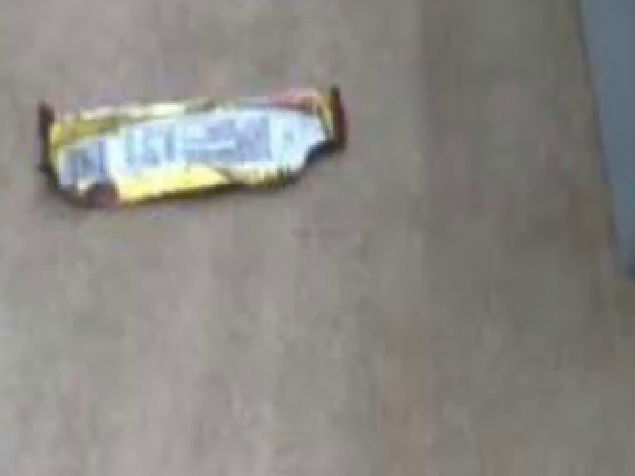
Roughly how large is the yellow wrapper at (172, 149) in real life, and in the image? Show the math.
Actual span ≈ 20.4 cm
Edge pixels: (42, 158), (345, 139)
Span in pixels = √((345 − 42)² + (158 − 139)²) = 304 px
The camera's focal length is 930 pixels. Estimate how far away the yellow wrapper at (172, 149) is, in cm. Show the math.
Distance = focal length × actual span ÷ span in pixels = 930 × 20.4 ÷ 304 = 62.4 cm
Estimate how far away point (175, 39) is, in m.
0.698
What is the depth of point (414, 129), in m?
0.644
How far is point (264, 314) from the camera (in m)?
0.560
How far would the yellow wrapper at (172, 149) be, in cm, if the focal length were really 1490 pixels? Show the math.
Distance = focal length × actual span ÷ span in pixels = 1490 × 20.4 ÷ 304 = 100.0 cm
